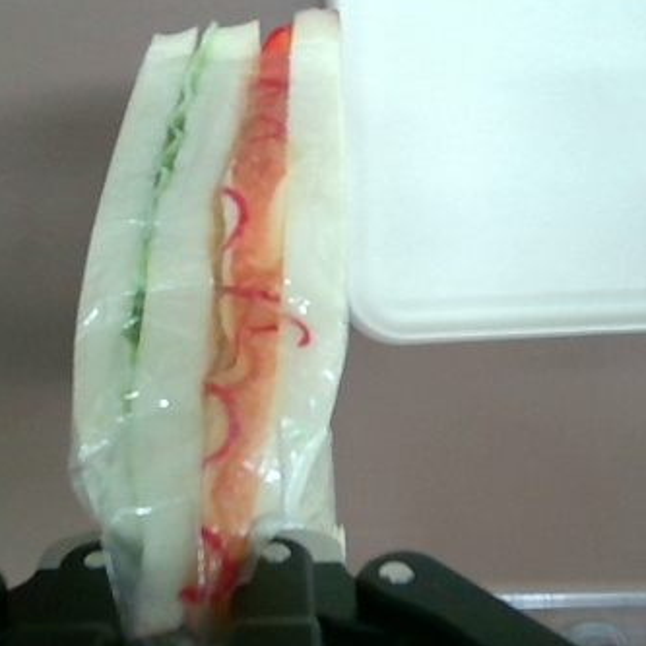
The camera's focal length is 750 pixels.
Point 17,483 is 0 in above the tabletop.
